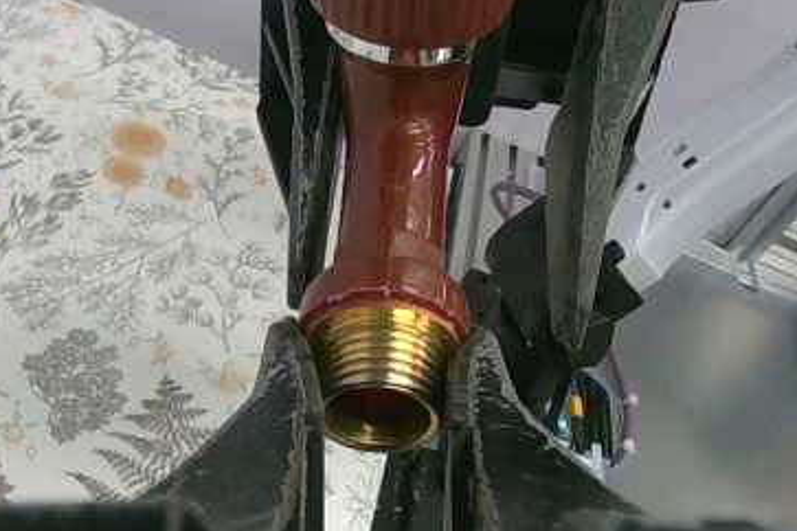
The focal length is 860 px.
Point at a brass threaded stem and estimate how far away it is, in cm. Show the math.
Pixel: (383, 354)
Edge pixels: (384, 303), (384, 450)
Size in the image = 450 - 303 = 147 px
Actual size: about 2.3 cm
Depth = focal length * actual size / size in the image = 860 * 2.3 / 147 = 13.5 cm
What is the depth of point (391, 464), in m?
0.52
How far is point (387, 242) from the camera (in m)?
0.14
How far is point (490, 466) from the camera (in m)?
0.09
